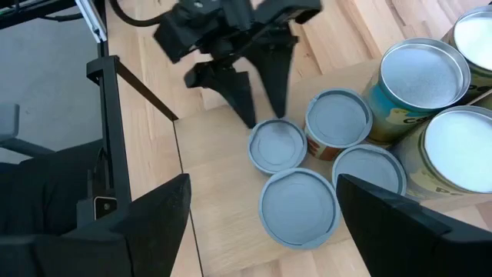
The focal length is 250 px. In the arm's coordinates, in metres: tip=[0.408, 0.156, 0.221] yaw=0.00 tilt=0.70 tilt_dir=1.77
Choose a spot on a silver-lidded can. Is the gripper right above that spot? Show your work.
Silver-lidded can: at (339, 115)
Where the gripper would land: (278, 202)
Gap right in the picture ≈ 0.065 m
Gap up in the picture ≈ 0.090 m
Picture right, in the arm's axes = (cos(yaw), sin(yaw)) = (cos(0.00), sin(0.00)) = (1.000, 0.000)
Picture up, in the arm's axes = (-sin(yaw), cos(yaw)) = (0.000, 1.000)
Move = gap right * picture right + gap up * picture up = 0.065 * (1.000, 0.000) + 0.090 * (0.000, 1.000) = (0.065, 0.090) m
Target = tip + move = (0.408, 0.156) + (0.065, 0.090) = (0.473, 0.246) m
Length of the move = sqrt(0.065^2 + 0.090^2) = 0.111 m
Lined up (within 0.02 m)? 0.111 >= 0.02, so no
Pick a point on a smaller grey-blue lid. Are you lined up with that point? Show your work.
Smaller grey-blue lid: at (297, 206)
Where the gripper would land: (278, 202)
Gap right in the picture ≈ 0.016 m
Gap up in the picture ≈ -0.003 m
Picture right, in the arm's axes = (cos(yaw), sin(yaw)) = (cos(0.00), sin(0.00)) = (1.000, 0.000)
Picture up, in the arm's axes = (-sin(yaw), cos(yaw)) = (0.000, 1.000)
Move = gap right * picture right + gap up * picture up = 0.016 * (1.000, 0.000) + (-0.003) * (0.000, 1.000) = (0.016, -0.003) m
Target = tip + move = (0.408, 0.156) + (0.016, -0.003) = (0.424, 0.153) m
Length of the move = sqrt(0.016^2 + (-0.003)^2) = 0.016 m
Lined up (within 0.02 m)? 0.016 < 0.02, so yes
